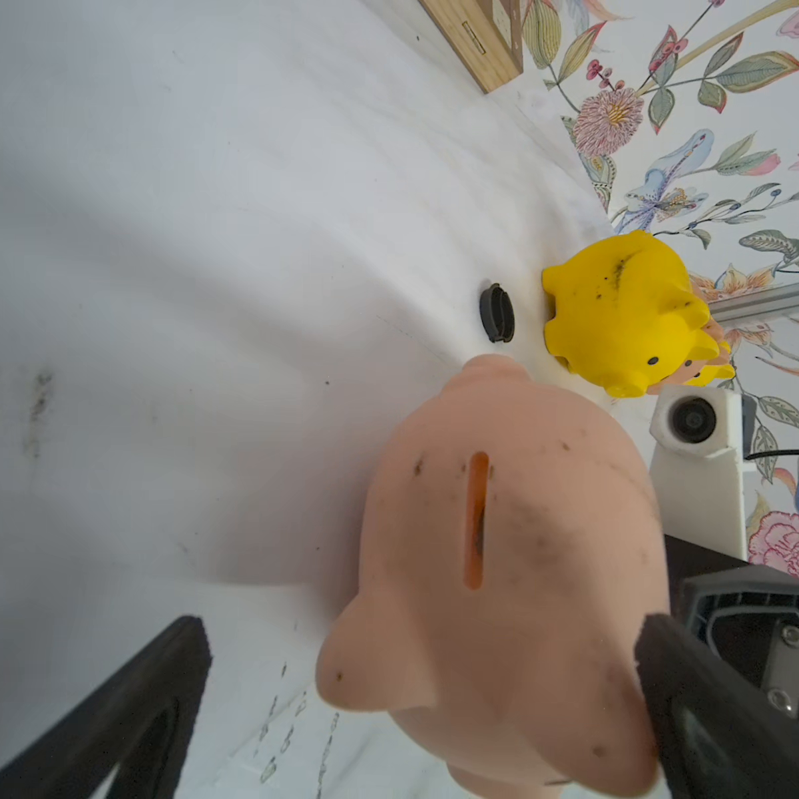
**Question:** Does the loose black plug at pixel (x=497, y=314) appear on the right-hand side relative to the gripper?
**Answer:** yes

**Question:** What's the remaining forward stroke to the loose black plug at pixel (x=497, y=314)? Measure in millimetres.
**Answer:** 209

